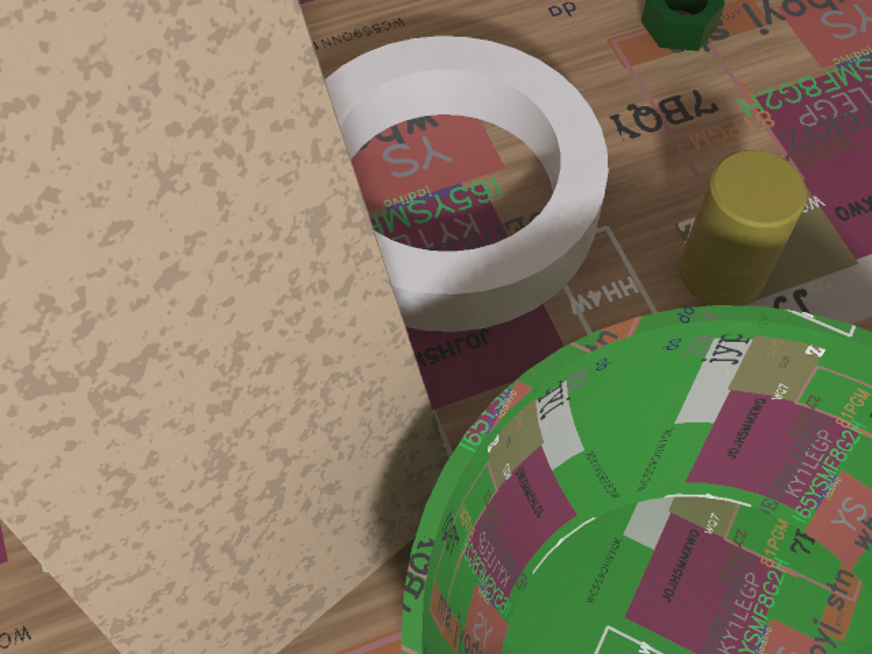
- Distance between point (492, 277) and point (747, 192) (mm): 81
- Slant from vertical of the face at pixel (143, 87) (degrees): 18
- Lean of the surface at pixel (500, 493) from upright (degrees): 16
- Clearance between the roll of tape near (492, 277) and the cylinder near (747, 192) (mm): 30
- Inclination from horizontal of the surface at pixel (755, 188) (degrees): 0
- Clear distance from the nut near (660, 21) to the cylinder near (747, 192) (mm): 85
